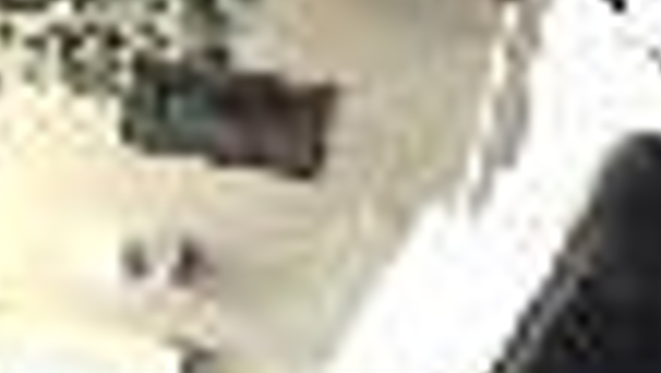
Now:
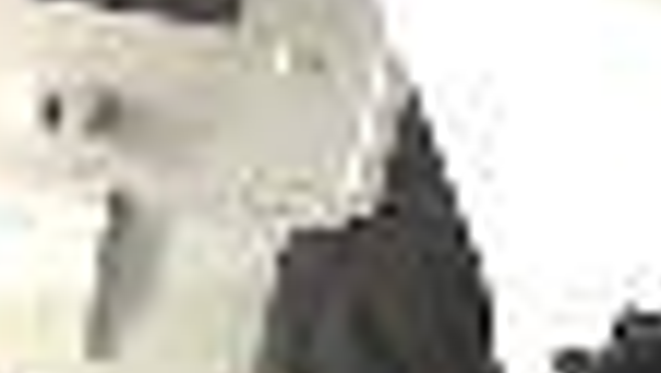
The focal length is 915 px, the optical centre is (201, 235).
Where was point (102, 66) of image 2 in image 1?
[189, 216]
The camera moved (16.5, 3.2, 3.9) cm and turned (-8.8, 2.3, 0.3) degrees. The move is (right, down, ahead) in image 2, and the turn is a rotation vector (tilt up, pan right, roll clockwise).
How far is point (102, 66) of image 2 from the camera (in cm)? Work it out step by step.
Match in image 1: (189, 216)
Lens distortion: small
With the camera's turn undone = (189, 216) rotated by (8.8, -2.3, -0.3) degrees = (151, 74)
Disparity in x = 151 - 102 = 49 px
Pixels from centre = 151 - 201 = -50 px
Depth = (focal length * move right - pixels from centre * move ahead) / disparity = (915 * 16.5 - (-50) * 3.9) / 49 = (15097.5 - (-195)) / 49 = 15292.5 / 49 = 312.1 cm
